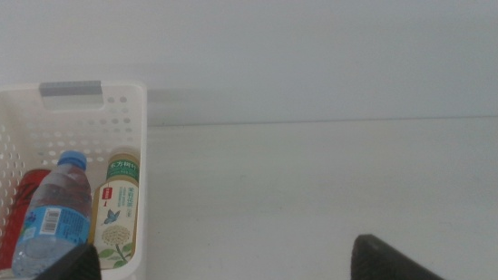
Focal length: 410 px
Which way should the end effector shift to line up with the white perforated plastic dustbin near 141,199, left or right? Return JSON.

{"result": "left"}

In the direction the gripper is pointing, how far off is the white perforated plastic dustbin near 141,199 (inches)? Return JSON.

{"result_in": 9.4}

